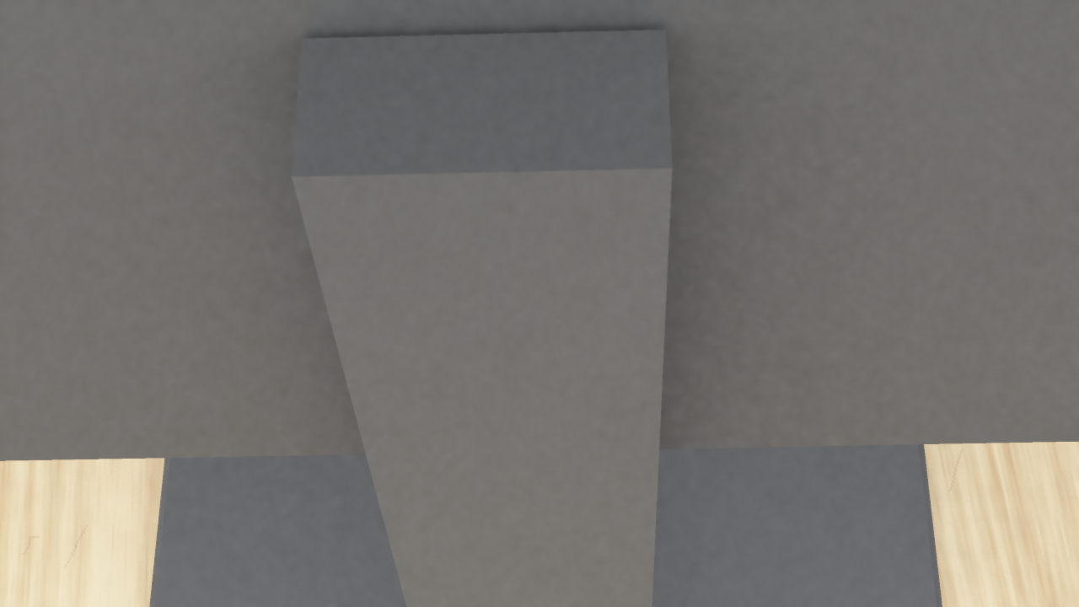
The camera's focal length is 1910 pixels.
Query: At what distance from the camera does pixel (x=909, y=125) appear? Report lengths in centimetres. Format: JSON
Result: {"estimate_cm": 31.2}
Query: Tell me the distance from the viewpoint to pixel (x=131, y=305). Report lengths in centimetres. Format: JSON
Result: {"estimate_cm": 36.3}
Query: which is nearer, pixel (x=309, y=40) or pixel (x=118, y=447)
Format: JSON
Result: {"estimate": "pixel (x=309, y=40)"}
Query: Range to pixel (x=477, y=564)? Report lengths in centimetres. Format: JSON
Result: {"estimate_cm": 40.7}
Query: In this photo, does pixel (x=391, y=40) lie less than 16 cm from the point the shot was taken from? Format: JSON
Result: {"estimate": false}
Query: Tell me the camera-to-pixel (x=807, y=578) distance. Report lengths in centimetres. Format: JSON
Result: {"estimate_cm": 52.9}
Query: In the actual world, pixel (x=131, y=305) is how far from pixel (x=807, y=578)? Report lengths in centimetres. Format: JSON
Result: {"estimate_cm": 23.8}
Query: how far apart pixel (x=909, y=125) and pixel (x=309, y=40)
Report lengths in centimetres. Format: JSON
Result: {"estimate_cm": 9.8}
